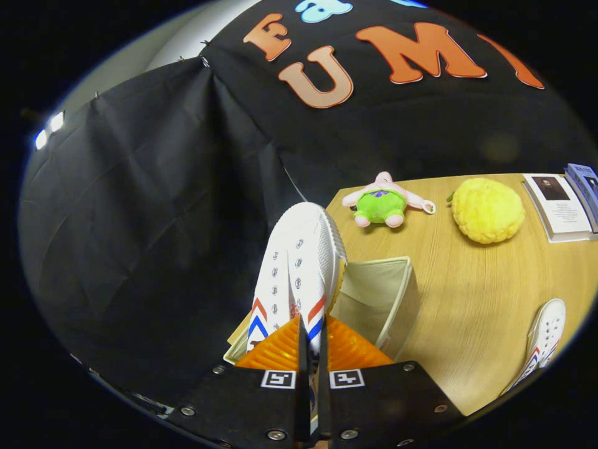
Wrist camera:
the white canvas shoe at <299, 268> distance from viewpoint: 0.145 metres
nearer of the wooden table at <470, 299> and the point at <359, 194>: the wooden table at <470, 299>
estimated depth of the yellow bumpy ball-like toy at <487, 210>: 0.261 metres
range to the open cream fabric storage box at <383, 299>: 0.305 metres
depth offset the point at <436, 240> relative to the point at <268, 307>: 0.251 metres
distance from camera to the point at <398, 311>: 0.181 metres
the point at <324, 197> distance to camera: 1.132 metres
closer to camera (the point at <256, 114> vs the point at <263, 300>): the point at <263, 300>
